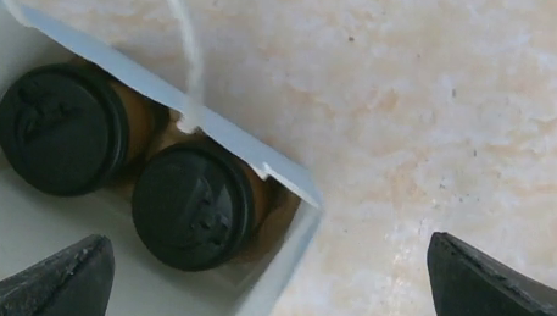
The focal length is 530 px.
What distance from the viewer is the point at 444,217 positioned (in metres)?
0.466

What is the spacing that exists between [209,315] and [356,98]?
0.765 ft

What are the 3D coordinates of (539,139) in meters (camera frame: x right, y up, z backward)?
(0.230, 0.016, -0.461)

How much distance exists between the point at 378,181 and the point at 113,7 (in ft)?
0.922

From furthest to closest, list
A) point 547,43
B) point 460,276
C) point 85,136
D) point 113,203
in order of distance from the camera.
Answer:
point 547,43, point 113,203, point 85,136, point 460,276

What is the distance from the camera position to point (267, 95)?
0.469 meters

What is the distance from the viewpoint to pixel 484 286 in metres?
0.107

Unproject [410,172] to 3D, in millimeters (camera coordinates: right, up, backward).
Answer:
(117, -13, -466)

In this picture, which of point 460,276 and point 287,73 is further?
point 287,73

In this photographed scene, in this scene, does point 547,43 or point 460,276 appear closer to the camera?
point 460,276

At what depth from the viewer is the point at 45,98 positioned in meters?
0.345

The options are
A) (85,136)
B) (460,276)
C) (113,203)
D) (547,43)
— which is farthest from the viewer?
(547,43)

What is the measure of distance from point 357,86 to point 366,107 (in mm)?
21

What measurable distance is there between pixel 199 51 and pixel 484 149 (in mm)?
266

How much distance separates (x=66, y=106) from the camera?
34.5 cm

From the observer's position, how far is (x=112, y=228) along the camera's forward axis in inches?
14.92

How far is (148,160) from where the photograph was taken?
38.8cm

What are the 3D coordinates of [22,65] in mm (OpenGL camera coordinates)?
(-168, 61, -347)

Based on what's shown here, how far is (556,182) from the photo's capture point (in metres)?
0.461

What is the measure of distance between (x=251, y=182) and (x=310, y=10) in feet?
0.614

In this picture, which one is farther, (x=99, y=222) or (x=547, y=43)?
(x=547, y=43)

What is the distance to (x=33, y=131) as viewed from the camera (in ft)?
1.147

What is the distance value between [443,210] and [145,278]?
0.266 metres
